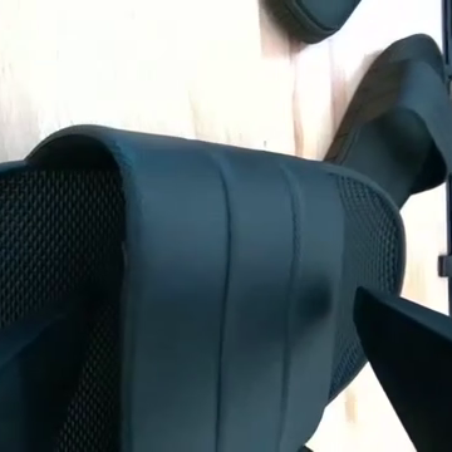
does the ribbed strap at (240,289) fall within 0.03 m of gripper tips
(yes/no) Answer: Yes
